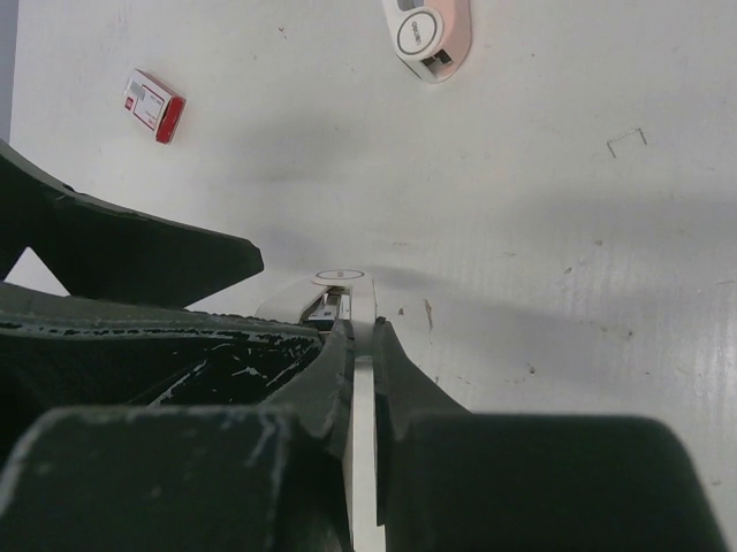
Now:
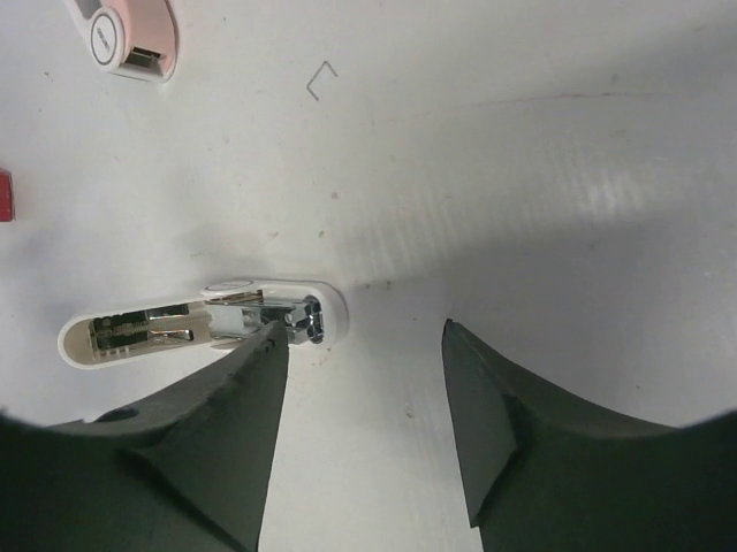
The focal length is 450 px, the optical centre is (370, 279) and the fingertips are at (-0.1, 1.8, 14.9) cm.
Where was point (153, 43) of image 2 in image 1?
[454, 50]
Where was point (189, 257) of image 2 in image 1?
[390, 243]
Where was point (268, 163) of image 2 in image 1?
[530, 192]
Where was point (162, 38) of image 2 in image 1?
[460, 49]
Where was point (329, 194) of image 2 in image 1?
[593, 240]
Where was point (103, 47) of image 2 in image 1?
[412, 39]
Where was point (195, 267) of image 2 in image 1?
[393, 255]
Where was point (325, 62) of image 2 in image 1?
[637, 129]
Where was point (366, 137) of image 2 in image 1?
[658, 205]
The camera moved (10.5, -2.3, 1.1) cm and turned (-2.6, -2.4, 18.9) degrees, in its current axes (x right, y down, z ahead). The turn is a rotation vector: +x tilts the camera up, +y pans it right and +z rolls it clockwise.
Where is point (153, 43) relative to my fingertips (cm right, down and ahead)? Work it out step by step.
In image 1: (454, 50)
Lens distortion: small
Without the rotation = (454, 50) rotated by (2.6, 2.4, -18.9) degrees = (391, 4)
Parallax in x = 391 − 153 = 238 px
Pixels from centre = 391 − 370 = 21 px
Depth = (focal length × move right − pixels from centre × move ahead) ÷ parallax = (450 × 10.5 − 21 × 1.1) ÷ 238 = (4725 − 23.1) ÷ 238 = 4701.9 ÷ 238 = 19.8 cm
Right of the camera ≈ -9.6 cm
Down from the camera ≈ -10.6 cm
From the fingertips = (right, down, depth) − fingertips = (-9.6, -10.6, 19.8) − (-0.1, 1.8, 14.9) = (-9.5, -12.4, 4.9) cm
Between the fingers? no
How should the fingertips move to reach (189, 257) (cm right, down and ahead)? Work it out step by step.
In image 1: (390, 243)
Lens distortion: small
Without the rotation = (390, 243) rotated by (2.6, 2.4, -18.9) degrees = (393, 215)
Parallax in x = 393 − 189 = 204 px
Pixels from centre = 393 − 370 = 23 px
Depth = (focal length × move right − pixels from centre × move ahead) ÷ parallax = (450 × 10.5 − 23 × 1.1) ÷ 204 = (4725 − 25.3) ÷ 204 = 4699.7 ÷ 204 = 23.0 cm
Right of the camera = (x − centre x) × depth ÷ focal length = (189 − 370) × 23.0 ÷ 450 = -9.3 cm
Down from the camera = (y − centre y) × depth ÷ focal length = (257 − 279) × 23.0 ÷ 450 = -1.1 cm
From the fingertips = (right, down, depth) − fingertips = (-9.3, -1.1, 23.0) − (-0.1, 1.8, 14.9) = (-9.2, -2.9, 8.1) cm
Between the fingers? no
